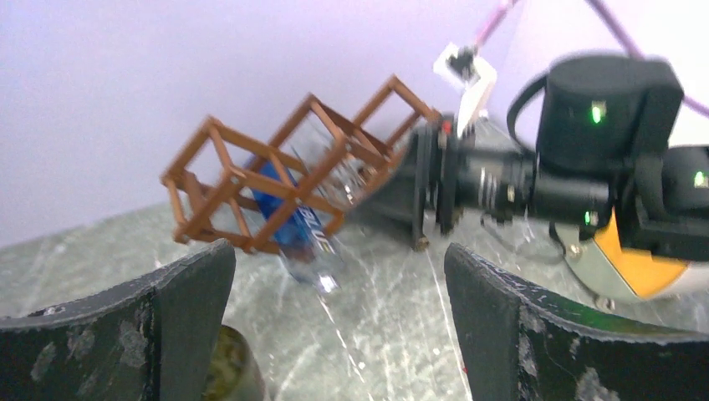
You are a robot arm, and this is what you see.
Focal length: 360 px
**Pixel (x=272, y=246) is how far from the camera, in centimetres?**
Depth: 56.2 cm.

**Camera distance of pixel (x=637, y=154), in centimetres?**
I'd estimate 23.6 cm.

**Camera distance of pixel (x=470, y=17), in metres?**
0.768 m, roughly.

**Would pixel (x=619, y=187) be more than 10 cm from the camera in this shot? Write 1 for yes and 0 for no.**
1

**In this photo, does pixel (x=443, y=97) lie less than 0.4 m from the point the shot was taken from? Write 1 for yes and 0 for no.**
0

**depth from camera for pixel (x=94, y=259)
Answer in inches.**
Somewhere near 24.0 in.

